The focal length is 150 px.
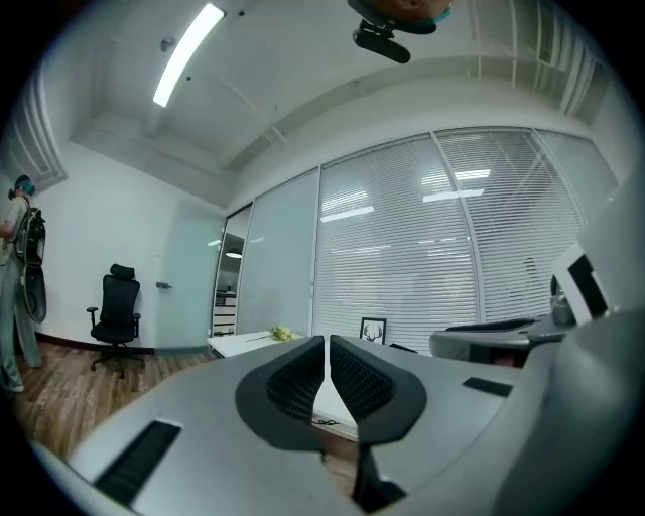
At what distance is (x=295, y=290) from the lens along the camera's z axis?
1.313 meters

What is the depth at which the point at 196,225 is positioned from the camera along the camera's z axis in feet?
6.968

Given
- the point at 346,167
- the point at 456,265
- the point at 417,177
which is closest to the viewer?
the point at 456,265

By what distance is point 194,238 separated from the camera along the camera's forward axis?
6.882ft

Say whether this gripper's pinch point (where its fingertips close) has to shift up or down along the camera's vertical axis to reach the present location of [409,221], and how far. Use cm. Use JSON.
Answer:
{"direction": "up", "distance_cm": 30.9}

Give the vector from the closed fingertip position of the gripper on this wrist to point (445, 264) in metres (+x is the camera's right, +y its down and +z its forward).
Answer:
(0.724, -0.019, 0.667)

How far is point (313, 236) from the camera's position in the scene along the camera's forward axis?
1.303m

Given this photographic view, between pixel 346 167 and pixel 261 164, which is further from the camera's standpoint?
pixel 261 164

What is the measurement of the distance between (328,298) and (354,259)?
35.9 centimetres

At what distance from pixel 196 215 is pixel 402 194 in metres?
3.023

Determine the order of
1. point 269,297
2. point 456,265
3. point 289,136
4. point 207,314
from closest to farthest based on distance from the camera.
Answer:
point 456,265 → point 269,297 → point 289,136 → point 207,314

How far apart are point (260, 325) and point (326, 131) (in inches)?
94.68

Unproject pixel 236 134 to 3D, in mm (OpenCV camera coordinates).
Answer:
(-1536, -2173, 1993)

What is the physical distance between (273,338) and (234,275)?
2.099m

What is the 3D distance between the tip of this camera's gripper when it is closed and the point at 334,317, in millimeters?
1050

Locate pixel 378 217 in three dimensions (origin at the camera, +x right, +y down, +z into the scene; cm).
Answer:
(39.4, -30.5, 105.7)

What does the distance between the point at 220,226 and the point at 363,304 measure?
2.839m

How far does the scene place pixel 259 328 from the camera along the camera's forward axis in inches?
58.51

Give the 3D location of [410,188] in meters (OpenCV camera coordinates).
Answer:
(0.625, -0.509, 0.964)

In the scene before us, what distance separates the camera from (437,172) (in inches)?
34.25

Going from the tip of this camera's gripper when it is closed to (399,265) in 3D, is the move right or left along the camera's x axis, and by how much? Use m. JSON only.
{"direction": "right", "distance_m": 0.477}

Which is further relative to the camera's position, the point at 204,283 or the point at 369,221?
the point at 204,283

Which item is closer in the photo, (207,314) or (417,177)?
(417,177)

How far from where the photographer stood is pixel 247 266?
1.795m

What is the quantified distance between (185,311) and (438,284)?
3229mm

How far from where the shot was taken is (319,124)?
5.486ft

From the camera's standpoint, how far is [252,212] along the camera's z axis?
2.002m
